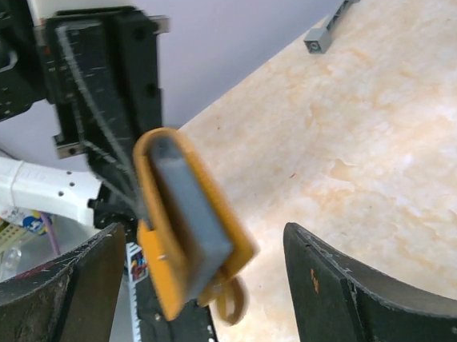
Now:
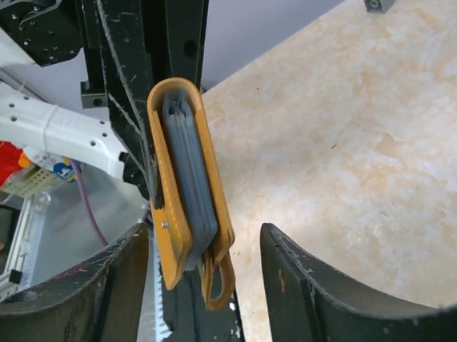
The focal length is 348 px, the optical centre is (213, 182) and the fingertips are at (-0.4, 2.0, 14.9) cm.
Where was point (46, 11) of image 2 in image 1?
[1, 71]
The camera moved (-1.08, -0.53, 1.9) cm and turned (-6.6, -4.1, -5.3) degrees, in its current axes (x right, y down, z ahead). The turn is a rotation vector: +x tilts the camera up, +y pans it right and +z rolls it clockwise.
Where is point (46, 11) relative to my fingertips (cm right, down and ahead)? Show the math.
Match in image 1: (1, 71)
Lens distortion: small
Without the rotation = (1, 71) rotated by (6.6, 4.1, 5.3) degrees = (38, 12)
Disparity in x = 38 - 46 = -8 px, too small to triangulate
Estimated depth ~ 25.4 cm
Right of the camera ~ -12.4 cm
Down from the camera ~ -12.7 cm
Offset = (right, down, depth) - fingertips = (-12.4, -12.7, 25.4) - (-0.4, 2.0, 14.9) = (-12.0, -14.7, 10.5) cm
Is that point where the fingertips would close? no
